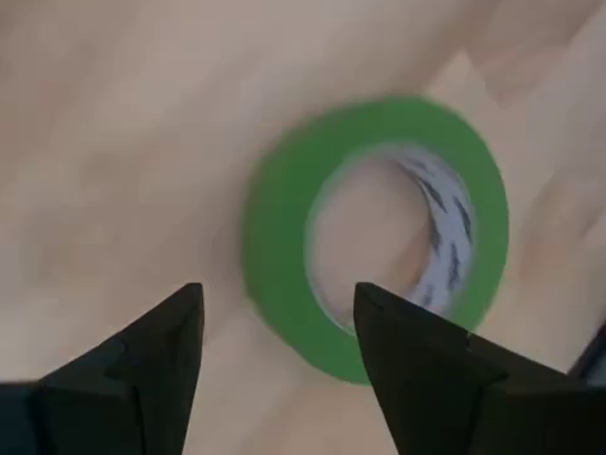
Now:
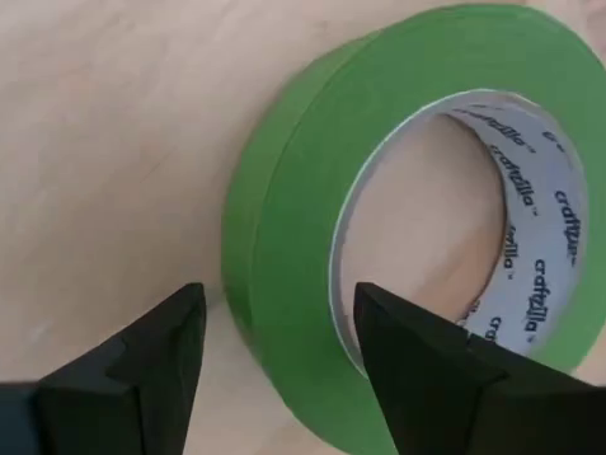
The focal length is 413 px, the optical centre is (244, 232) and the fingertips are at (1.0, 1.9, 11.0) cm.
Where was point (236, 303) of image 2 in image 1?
[249, 288]
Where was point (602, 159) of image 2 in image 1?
[479, 184]
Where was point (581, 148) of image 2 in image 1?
[464, 178]
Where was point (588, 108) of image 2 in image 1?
[465, 156]
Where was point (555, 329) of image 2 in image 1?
[467, 288]
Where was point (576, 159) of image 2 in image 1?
[463, 184]
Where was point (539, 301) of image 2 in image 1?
[454, 269]
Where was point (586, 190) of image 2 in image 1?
[471, 201]
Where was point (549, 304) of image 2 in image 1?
[460, 271]
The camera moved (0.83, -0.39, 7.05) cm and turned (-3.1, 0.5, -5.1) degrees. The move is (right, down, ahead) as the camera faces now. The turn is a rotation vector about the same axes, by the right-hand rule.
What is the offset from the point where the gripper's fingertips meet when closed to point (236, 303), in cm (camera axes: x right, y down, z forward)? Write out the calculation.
In image 1: (249, 288)
Lens distortion: small
With the camera's turn undone = (249, 288) rotated by (3.1, -0.5, 5.1) degrees = (241, 265)
Disparity in y = 265 - 303 = -38 px
Pixels from centre = 265 - 232 = 33 px
Depth = (focal length * move down - pixels from centre * move ahead) / disparity = (413 * (-0.39) - 33 * 7.05) / (-38) = (-161.07 - 232.65) / (-38) = -393.72 / (-38) = 10.4 cm
Right of the camera = (x - centre x) * depth / focal length = (236 - 244) * 10.4 / 413 = -0.2 cm
Down from the camera = (y - centre y) * depth / focal length = (303 - 232) * 10.4 / 413 = 1.8 cm
From the fingertips = (right, down, depth) - fingertips = (-0.2, 1.8, 10.4) - (1.0, 1.9, 11.0) = (-1.2, -0.1, -0.6) cm
Would the fingertips close on that exact spot? yes
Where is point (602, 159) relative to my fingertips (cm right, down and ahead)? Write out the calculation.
In image 1: (479, 184)
Lens distortion: small
With the camera's turn undone = (479, 184) rotated by (3.1, -0.5, 5.1) degrees = (480, 183)
Disparity in x = 480 - 602 = -122 px
Pixels from centre = 480 - 244 = 236 px
Depth = (focal length * move right - pixels from centre * move ahead) / disparity = (413 * 0.83 - 236 * 7.05) / (-122) = (342.79 - 1663.8) / (-122) = -1321.01 / (-122) = 10.8 cm
Right of the camera = (x - centre x) * depth / focal length = (602 - 244) * 10.8 / 413 = 9.4 cm
Down from the camera = (y - centre y) * depth / focal length = (159 - 232) * 10.8 / 413 = -1.9 cm
From the fingertips = (right, down, depth) - fingertips = (9.4, -1.9, 10.8) - (1.0, 1.9, 11.0) = (8.4, -3.8, -0.2) cm
Would the fingertips close on that exact spot? no
